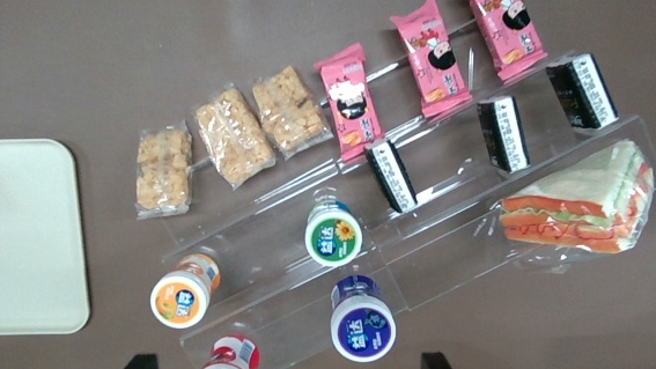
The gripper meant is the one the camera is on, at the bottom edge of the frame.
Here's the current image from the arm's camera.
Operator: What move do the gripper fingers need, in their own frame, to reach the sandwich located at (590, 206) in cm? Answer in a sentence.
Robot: The fingertips need to go 22.2 centimeters to the right, 2.6 centimeters up and 20.2 centimeters forward.
